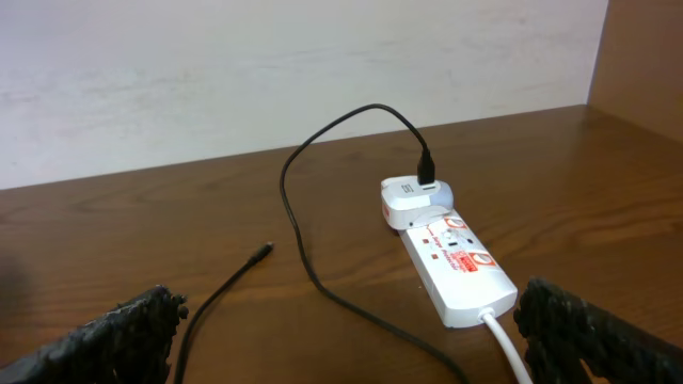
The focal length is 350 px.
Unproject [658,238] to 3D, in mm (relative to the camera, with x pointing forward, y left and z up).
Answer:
(344, -321, -48)

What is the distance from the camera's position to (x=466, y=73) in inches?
23.68

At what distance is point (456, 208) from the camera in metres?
0.421

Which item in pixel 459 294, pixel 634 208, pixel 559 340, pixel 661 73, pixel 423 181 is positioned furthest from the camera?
pixel 661 73

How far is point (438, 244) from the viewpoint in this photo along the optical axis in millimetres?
330

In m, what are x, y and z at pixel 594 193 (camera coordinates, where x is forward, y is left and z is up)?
(0.419, -0.312, -0.004)

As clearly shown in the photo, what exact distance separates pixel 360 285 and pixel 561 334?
259 mm

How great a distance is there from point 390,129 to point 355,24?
7.56 inches

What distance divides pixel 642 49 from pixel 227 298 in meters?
0.697

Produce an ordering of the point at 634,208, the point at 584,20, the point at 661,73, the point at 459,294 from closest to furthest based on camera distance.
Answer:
1. the point at 459,294
2. the point at 634,208
3. the point at 661,73
4. the point at 584,20

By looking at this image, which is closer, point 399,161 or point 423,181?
point 423,181

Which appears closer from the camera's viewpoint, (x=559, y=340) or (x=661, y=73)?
(x=559, y=340)

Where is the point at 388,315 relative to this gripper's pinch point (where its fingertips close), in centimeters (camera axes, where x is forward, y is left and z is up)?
(20.2, -4.3, -7.2)

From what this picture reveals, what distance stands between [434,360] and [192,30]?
525 millimetres

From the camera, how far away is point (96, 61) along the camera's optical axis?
20.01 inches

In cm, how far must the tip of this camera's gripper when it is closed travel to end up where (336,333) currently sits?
20.9

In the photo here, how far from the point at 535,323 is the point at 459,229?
0.870ft

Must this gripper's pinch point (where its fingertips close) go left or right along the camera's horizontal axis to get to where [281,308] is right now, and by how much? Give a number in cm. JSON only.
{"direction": "left", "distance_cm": 5.2}

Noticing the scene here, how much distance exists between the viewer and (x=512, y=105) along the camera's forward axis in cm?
64.6

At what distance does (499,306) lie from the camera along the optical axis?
276mm

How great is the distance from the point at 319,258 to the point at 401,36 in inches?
15.36

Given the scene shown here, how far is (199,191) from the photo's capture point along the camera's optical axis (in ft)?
1.708

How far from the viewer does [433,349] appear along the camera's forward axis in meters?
0.262

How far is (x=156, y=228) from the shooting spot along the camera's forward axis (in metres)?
0.445

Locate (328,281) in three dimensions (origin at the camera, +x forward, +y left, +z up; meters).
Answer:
(0.338, 0.010, -0.088)

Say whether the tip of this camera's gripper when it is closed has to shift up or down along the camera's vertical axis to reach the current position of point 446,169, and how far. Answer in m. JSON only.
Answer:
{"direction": "up", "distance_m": 0.066}

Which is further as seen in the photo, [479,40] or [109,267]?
[479,40]
